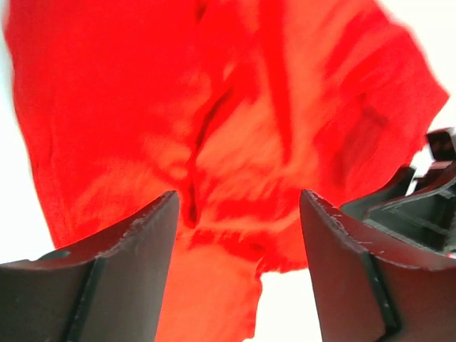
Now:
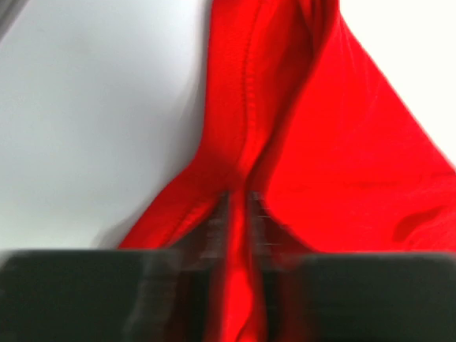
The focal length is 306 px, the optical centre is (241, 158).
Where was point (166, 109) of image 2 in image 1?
out of view
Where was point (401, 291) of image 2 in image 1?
on the gripper
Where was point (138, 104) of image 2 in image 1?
out of view
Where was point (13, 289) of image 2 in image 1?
on the gripper
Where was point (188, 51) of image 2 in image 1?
out of view
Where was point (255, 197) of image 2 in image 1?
moved
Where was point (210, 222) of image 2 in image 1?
on the gripper
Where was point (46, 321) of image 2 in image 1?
on the gripper
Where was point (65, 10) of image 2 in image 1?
out of view
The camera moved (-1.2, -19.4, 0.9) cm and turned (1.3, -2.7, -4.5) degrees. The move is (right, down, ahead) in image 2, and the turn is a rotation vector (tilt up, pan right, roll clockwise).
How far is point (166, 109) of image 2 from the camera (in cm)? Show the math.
Same point in image 1: out of view, so can't triangulate
Depth ≈ 12.4 cm
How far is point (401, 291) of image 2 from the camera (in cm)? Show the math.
Same point in image 1: it moves with the camera, so can't triangulate
Depth ≈ 3.0 cm
